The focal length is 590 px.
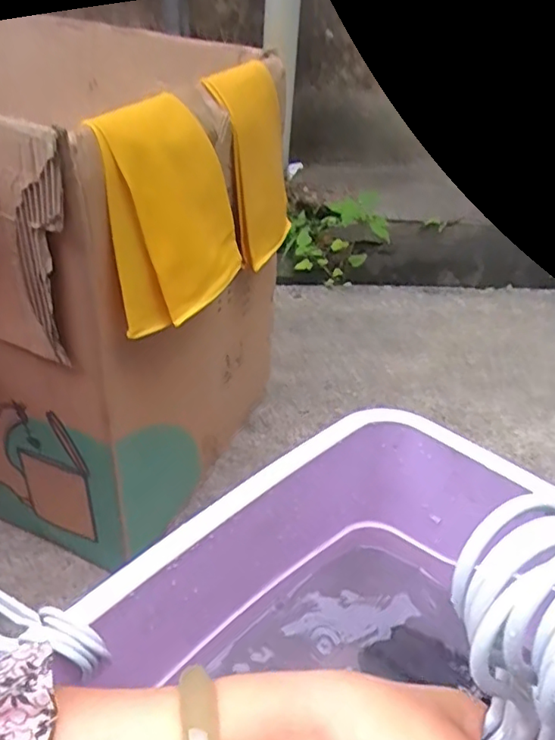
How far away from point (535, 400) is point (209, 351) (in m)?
0.882

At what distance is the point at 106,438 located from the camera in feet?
2.585

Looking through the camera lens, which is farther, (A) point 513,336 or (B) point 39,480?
(A) point 513,336

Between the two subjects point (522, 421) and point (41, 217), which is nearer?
point (41, 217)

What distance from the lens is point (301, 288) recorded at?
1.854 meters

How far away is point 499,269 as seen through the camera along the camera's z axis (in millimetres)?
2288

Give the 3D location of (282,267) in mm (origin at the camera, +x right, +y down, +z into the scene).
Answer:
(19, -368, 2121)

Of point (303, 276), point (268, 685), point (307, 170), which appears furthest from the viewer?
point (307, 170)

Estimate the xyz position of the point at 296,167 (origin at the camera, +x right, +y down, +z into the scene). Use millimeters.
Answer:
(78, -835, 2434)

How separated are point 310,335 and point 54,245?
3.608ft

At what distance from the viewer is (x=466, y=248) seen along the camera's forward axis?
2.223 meters

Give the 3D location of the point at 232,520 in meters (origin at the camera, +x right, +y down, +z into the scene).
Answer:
(-0.039, 0.131, 0.511)

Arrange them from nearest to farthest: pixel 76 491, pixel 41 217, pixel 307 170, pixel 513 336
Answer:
pixel 41 217
pixel 76 491
pixel 513 336
pixel 307 170

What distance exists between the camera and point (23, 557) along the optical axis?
3.397ft

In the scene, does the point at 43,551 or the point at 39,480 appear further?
the point at 43,551

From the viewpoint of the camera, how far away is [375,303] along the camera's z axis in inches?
70.49

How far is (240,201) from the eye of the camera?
2.787 ft

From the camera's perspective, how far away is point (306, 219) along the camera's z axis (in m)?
2.175

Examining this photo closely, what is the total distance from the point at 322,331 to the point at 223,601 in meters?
1.166

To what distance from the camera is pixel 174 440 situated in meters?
0.918

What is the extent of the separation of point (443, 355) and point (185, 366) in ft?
2.899

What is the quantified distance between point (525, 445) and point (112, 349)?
0.966 metres
